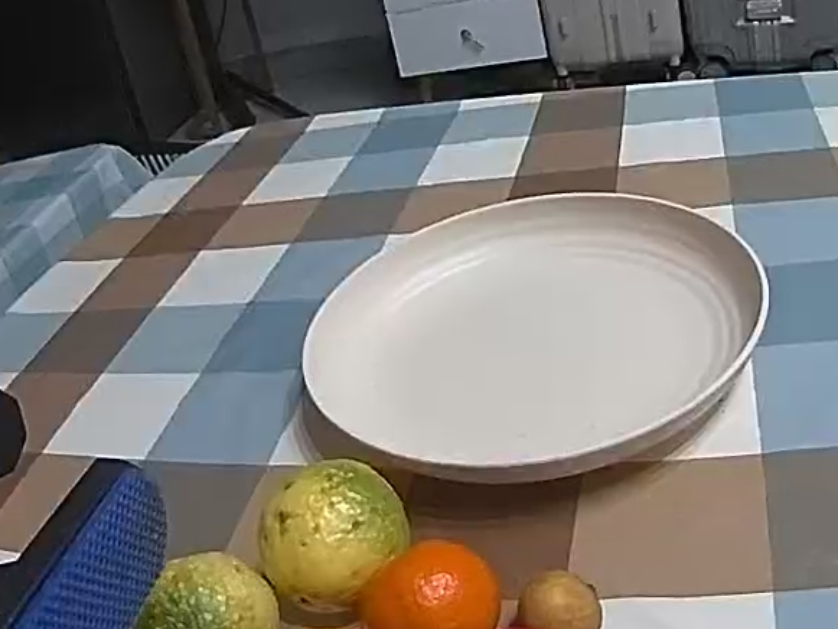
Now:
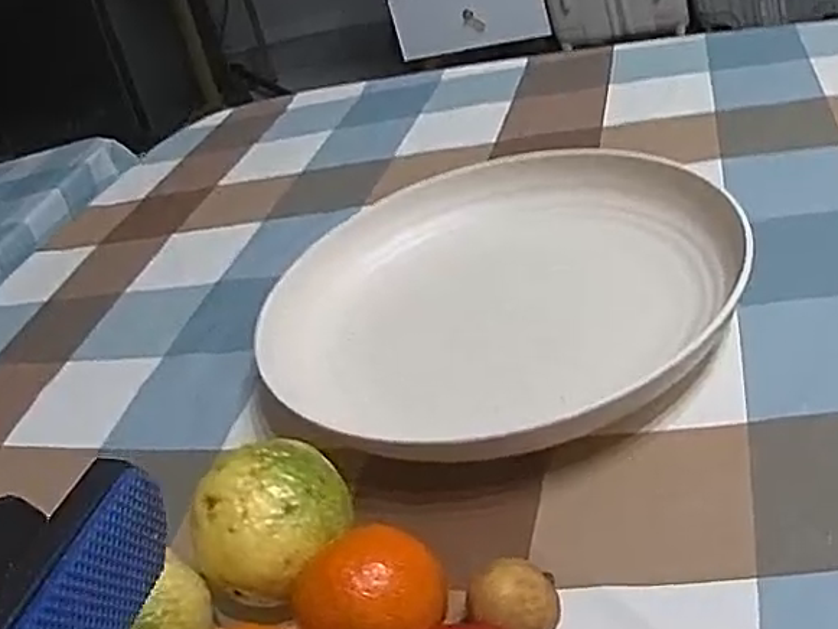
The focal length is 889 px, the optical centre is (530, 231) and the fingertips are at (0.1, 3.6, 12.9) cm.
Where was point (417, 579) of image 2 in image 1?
[477, 589]
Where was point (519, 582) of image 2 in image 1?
[568, 592]
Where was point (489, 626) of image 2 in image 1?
out of view
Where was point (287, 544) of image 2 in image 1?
[355, 557]
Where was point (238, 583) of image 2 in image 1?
[306, 591]
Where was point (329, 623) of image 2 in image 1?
out of view
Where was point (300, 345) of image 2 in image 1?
[347, 369]
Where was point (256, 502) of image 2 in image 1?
[327, 518]
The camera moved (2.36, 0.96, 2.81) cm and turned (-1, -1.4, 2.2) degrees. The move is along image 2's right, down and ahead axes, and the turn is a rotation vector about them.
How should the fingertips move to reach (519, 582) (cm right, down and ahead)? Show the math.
Same point in image 1: (568, 592)
Lens distortion: significant, but it mostly cancels in the depth
Corrected for the turn = (568, 592) rotated by (1, 1.4, -2.2) degrees = (603, 572)
Parallax in x = 603 - 519 = 84 px
Pixels from centre = 603 - 530 = 73 px
Depth = (focal length * move right - pixels from centre * move ahead) / parallax = (889 * 2.36 - 73 * 2.81) / 84 = (2098.04 - 205.13) / 84 = 1892.91 / 84 = 22.5 cm
Right of the camera: about -0.3 cm
Down from the camera: about 9.4 cm
From the fingertips = (right, down, depth) - fingertips = (-0.3, 9.4, 22.5) - (0.1, 3.6, 12.9) = (-0.4, 5.8, 9.6) cm
Between the fingers? no
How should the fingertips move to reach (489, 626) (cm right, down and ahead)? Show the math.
Same point in image 1: out of view, so can't triangulate
Depth: about 20.6 cm
Right of the camera: about -1.0 cm
Down from the camera: about 9.9 cm
From the fingertips = (right, down, depth) - fingertips = (-1.0, 9.9, 20.6) - (0.1, 3.6, 12.9) = (-1.1, 6.3, 7.7) cm
Between the fingers? no
